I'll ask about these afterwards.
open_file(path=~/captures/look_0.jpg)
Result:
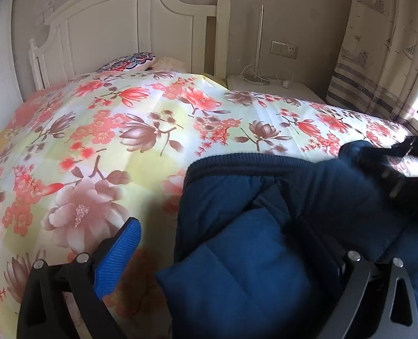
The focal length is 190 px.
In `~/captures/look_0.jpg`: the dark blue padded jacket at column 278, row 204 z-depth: 0.119 metres
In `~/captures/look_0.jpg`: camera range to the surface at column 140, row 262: 0.130 metres
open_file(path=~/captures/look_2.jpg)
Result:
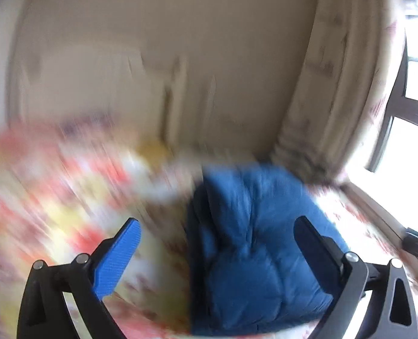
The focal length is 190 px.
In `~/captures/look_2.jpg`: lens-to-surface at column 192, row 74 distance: 1.071 metres
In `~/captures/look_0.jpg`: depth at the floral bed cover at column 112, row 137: 0.197 metres
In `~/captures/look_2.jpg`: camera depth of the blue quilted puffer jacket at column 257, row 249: 0.187 metres
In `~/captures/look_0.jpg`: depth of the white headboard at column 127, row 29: 0.786 metres
